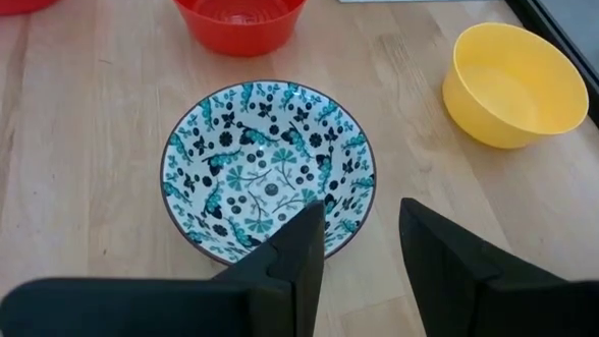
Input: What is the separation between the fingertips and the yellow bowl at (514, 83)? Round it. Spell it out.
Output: Twenty-nine centimetres
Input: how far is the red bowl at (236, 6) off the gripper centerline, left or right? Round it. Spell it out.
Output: Ten centimetres left
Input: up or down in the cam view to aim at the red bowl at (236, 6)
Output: Up
